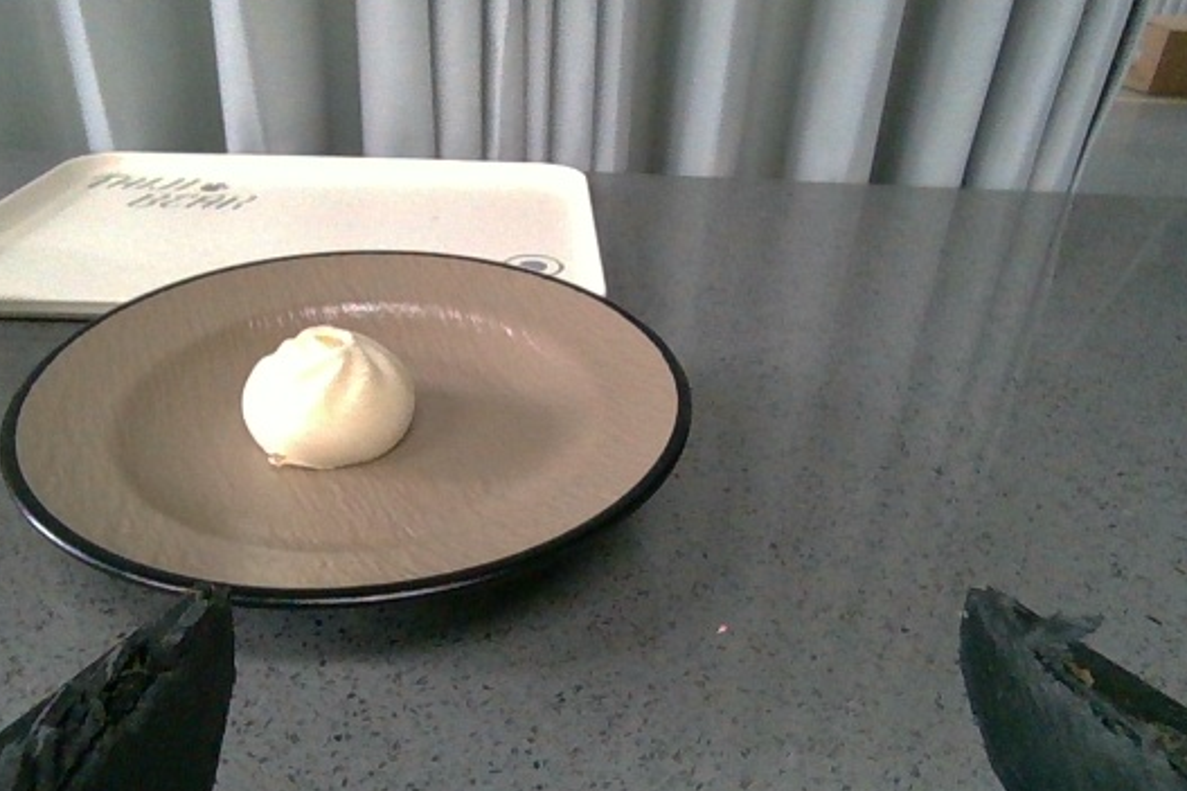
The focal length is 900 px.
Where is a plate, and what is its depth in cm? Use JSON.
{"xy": [552, 402], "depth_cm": 33.1}
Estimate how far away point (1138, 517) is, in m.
0.327
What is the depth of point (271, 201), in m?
0.615
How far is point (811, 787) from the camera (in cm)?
22.3
